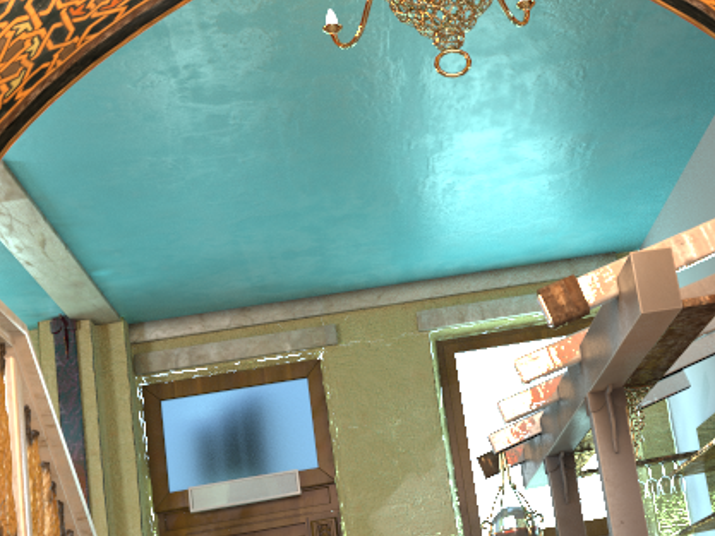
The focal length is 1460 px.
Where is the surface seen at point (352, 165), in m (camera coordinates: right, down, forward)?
(-0.02, -0.68, 9.80)

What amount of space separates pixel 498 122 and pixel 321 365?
4.08m

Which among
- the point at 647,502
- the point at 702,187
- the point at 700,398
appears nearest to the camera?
the point at 702,187

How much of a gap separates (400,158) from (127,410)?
3841mm

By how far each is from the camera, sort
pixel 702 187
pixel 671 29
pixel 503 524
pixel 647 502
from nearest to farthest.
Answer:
pixel 671 29
pixel 503 524
pixel 702 187
pixel 647 502

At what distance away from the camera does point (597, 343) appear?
6.85 metres

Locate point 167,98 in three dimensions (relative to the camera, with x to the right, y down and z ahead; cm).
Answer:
(-104, -94, 835)

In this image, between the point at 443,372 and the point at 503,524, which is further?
the point at 443,372

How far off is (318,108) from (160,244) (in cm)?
250

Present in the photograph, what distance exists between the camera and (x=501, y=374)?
1283 centimetres

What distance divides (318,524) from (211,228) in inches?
124

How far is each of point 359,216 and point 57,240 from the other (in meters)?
2.11

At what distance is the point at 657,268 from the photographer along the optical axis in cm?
577

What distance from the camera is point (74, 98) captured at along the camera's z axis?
26.9ft

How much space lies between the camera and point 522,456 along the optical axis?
10751 mm

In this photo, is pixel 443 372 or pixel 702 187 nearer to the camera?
pixel 702 187

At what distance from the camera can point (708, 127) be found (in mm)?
9992

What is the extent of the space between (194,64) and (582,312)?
2.88 m

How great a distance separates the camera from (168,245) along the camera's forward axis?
35.8 ft

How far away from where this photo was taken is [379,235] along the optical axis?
11.4 m

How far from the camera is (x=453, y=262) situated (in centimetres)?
1248

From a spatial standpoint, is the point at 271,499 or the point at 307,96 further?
the point at 271,499

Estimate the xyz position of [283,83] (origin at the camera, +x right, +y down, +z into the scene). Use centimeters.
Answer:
(-41, -104, 835)
